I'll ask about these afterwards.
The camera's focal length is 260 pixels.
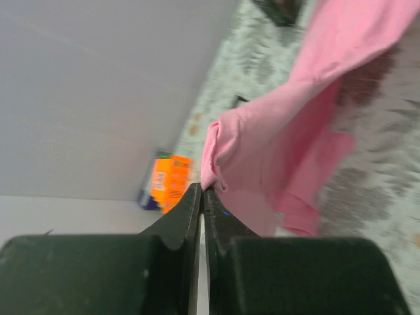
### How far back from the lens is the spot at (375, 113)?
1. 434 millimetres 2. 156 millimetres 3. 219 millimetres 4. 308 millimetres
1. 434 millimetres

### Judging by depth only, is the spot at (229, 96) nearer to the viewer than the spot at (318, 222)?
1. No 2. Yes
1. No

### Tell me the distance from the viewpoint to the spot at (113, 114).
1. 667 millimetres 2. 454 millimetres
1. 667 millimetres

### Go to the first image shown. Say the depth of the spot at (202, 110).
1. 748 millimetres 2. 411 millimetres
1. 748 millimetres

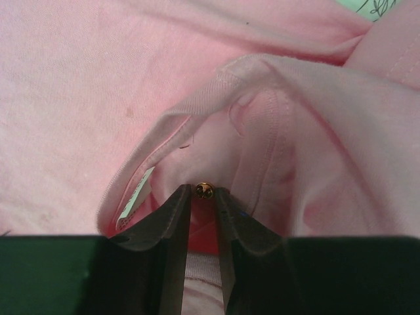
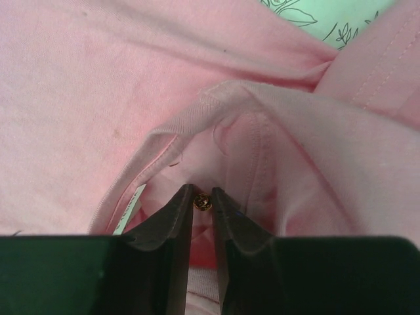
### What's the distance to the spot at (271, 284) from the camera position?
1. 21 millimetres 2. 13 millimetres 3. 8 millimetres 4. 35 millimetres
4. 35 millimetres

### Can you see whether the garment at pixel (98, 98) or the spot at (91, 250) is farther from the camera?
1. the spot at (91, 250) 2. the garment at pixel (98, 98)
2. the garment at pixel (98, 98)

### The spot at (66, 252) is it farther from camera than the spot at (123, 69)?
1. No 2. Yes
1. No

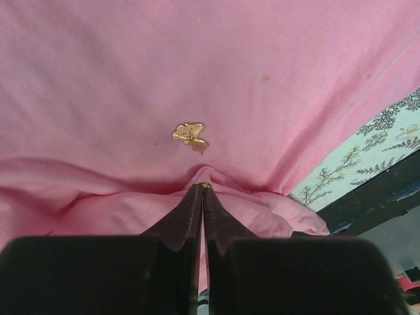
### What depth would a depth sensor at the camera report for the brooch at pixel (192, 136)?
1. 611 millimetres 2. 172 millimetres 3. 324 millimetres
2. 172 millimetres

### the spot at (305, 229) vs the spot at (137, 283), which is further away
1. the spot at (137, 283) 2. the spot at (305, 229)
2. the spot at (305, 229)

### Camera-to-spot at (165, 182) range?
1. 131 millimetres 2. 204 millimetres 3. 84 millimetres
2. 204 millimetres

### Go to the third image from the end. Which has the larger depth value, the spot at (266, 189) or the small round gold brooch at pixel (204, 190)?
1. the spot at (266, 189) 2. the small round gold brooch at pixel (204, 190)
2. the small round gold brooch at pixel (204, 190)

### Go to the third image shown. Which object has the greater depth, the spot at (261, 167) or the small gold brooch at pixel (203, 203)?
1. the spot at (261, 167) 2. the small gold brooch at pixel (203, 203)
2. the small gold brooch at pixel (203, 203)

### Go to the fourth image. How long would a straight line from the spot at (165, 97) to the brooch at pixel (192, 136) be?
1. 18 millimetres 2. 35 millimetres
2. 35 millimetres

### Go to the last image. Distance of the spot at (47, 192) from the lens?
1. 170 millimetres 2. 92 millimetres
1. 170 millimetres

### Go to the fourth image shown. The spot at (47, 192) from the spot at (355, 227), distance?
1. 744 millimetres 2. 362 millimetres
2. 362 millimetres

